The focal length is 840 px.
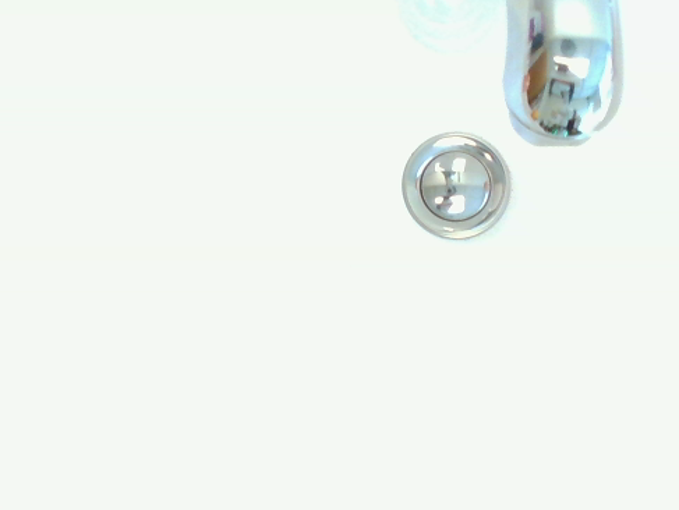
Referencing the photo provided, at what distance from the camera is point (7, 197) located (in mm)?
458

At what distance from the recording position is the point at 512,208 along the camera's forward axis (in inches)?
17.79

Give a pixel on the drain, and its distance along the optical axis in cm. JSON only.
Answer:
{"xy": [455, 187], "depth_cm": 44.8}

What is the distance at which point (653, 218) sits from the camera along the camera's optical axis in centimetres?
45.1

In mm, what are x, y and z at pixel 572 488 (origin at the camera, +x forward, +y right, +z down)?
(447, 121, 121)

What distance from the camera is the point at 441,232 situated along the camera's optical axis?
45.0 centimetres

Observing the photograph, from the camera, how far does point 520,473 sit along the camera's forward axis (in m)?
0.45

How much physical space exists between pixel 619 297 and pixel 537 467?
99 millimetres

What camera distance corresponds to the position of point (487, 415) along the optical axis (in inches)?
17.71

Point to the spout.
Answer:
(565, 50)

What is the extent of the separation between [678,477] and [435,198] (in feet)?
0.63

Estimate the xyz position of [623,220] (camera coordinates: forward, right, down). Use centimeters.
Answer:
(45.1, 14.9, -1.8)

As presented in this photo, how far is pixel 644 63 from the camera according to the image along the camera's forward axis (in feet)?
1.49

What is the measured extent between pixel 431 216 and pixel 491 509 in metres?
0.16

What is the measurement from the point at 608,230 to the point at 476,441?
5.16 inches

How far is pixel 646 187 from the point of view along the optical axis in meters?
0.45
